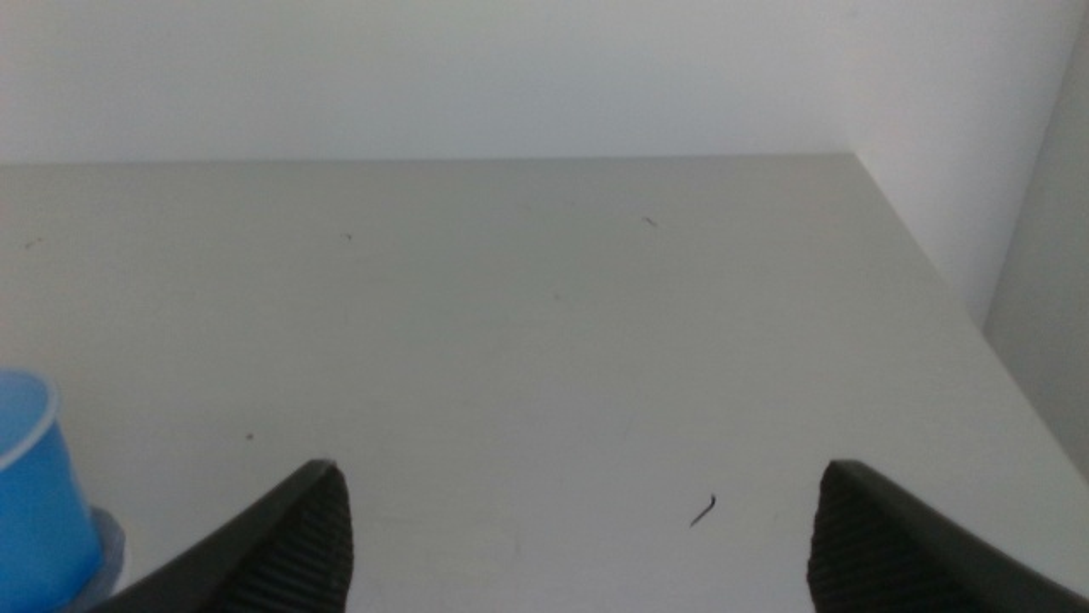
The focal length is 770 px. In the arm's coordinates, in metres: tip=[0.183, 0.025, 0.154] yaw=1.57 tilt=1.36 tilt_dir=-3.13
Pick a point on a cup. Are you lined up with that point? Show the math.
Cup: at (34, 494)
Going straight down, the gripper lands: below the picture
Gap right in the picture ~ -0.185 m
Gap up in the picture ~ 0.104 m
Picture right, in the arm's axes = (cos(yaw), sin(yaw)) = (cos(1.57), sin(1.57)) = (0.001, 1.000)
Picture up, in the arm's axes = (-sin(yaw), cos(yaw)) = (-1.000, 0.001)
Move = gap right * picture right + gap up * picture up = -0.185 * (0.001, 1.000) + 0.104 * (-1.000, 0.001) = (-0.104, -0.185) m
Goal = tip + move = (0.183, 0.025) + (-0.104, -0.185) = (0.079, -0.160) m
Length of the move = sqrt((-0.104)**2 + (-0.185)**2) = 0.212 m
Lined up (within 0.02 m)? 0.212 >= 0.02, so no
